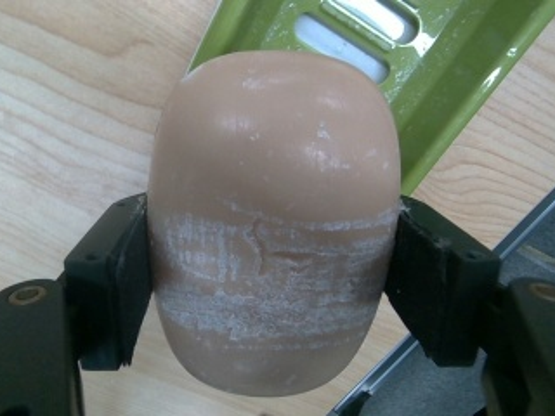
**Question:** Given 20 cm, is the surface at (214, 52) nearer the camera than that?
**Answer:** yes

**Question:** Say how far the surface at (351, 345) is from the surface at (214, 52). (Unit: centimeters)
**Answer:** approximately 9.3 cm

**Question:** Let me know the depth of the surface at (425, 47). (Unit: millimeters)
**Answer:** approximately 150 mm

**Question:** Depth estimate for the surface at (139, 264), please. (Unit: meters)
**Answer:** approximately 0.079 m

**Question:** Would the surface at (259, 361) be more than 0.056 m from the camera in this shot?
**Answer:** yes

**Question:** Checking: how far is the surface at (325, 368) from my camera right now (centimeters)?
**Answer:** approximately 8.8 cm

